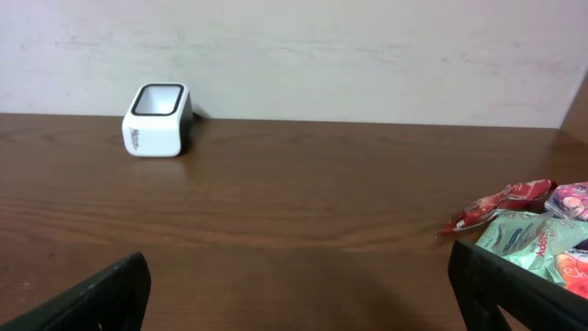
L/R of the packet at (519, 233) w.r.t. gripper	Right
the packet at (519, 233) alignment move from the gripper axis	Right 23.4 cm, down 12.0 cm
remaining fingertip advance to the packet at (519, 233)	17.8 cm
